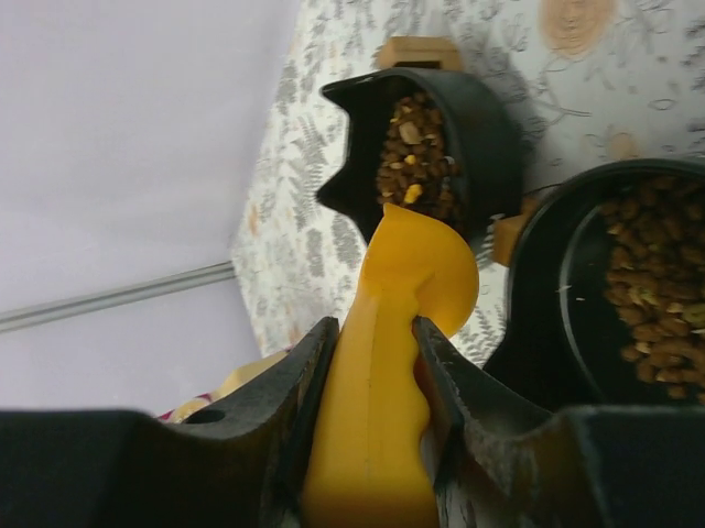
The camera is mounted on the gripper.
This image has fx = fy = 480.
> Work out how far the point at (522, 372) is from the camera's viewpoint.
About 21.1cm
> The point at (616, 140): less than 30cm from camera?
Yes
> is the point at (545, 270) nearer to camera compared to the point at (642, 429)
No
